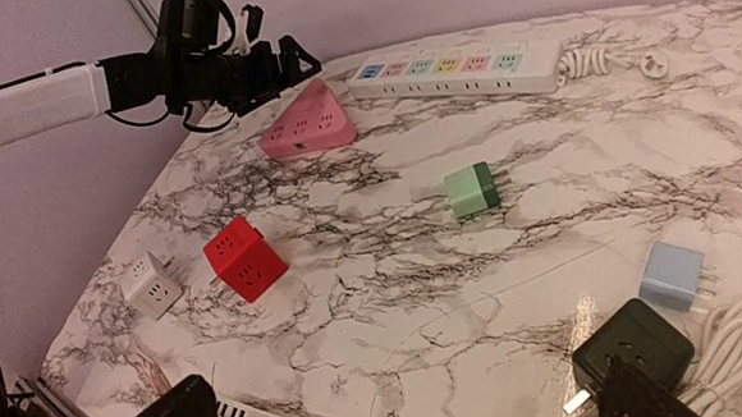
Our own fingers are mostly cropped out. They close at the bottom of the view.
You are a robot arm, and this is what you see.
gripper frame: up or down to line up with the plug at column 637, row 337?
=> Down
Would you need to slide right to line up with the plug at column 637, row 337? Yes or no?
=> Yes
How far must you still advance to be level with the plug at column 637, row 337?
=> 3.8 in
